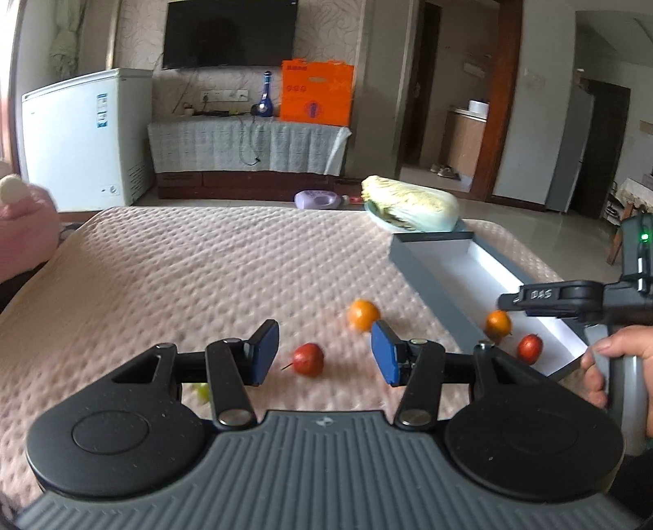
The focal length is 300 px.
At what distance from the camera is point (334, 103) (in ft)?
5.291

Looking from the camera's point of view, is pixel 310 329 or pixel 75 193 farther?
pixel 75 193

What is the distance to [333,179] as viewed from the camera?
73.23 inches

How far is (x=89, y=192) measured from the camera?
1436mm

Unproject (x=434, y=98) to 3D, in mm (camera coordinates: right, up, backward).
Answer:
(1304, 1886, -3127)

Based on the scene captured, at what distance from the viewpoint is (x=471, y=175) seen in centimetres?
293.4

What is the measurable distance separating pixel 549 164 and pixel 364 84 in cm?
212.1

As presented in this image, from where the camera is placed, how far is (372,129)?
2.089 m

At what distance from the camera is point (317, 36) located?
172.5 cm

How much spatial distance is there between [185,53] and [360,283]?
6.931 feet

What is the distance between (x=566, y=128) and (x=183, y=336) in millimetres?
3577

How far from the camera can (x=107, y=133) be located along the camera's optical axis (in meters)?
1.290

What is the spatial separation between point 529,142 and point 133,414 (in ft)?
10.427

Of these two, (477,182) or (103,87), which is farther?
(477,182)

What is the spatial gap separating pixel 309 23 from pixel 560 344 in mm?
2249

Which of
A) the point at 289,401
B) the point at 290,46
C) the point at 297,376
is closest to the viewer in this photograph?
the point at 289,401

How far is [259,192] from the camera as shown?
1.834 m

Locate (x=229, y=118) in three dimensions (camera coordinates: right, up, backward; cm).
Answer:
(-58.3, 84.3, -166.7)

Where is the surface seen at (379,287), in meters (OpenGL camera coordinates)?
(0.073, -0.043, -0.407)

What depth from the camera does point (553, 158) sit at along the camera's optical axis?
7.778 ft

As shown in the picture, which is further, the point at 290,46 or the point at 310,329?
the point at 290,46

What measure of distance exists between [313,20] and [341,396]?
2.262 m

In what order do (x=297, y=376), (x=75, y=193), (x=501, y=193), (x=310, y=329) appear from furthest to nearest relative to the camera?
(x=501, y=193) → (x=75, y=193) → (x=310, y=329) → (x=297, y=376)
